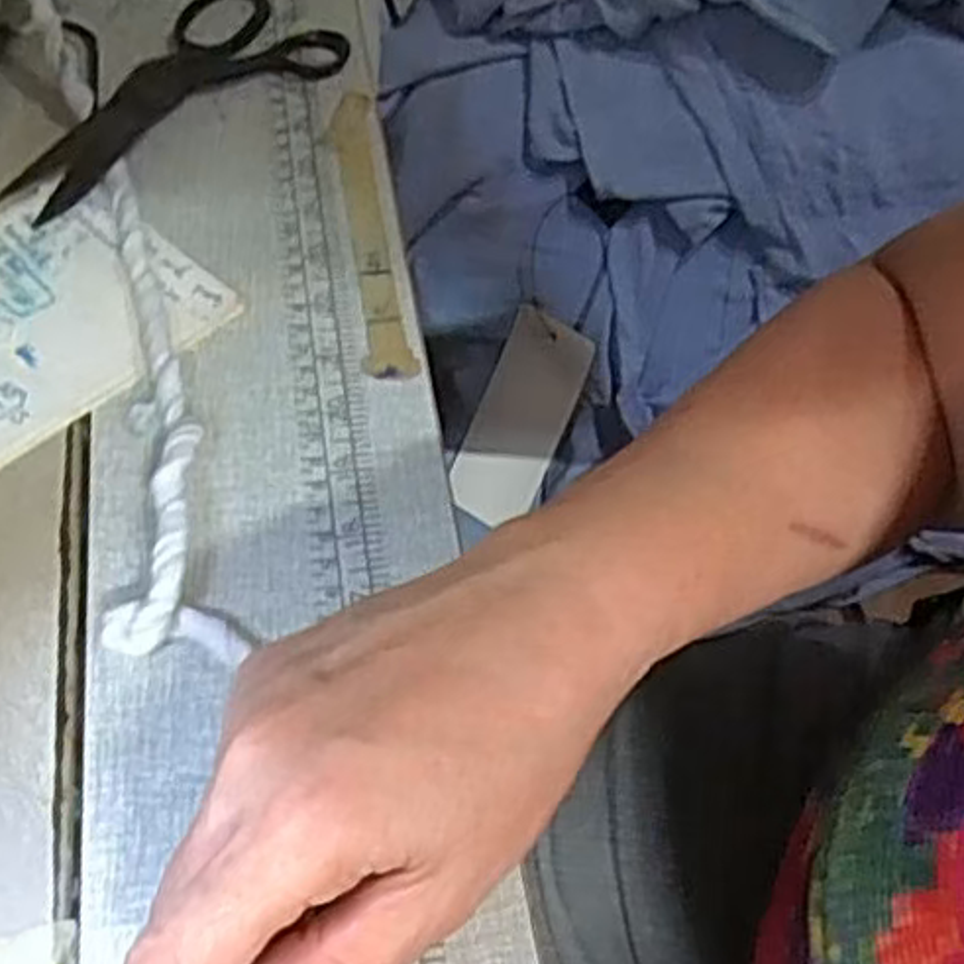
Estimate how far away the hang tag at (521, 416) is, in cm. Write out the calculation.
Endpoints: (566, 324), (478, 524)
Real size ≈ 11.4 cm
Size in the image = √((566 − 478)² + (524 − 324)²) = 219 px
Focal length ≈ 1190 px
Depth = focal length × real size / size in the image = 1190 × 11.4 / 219 = 61.9 cm
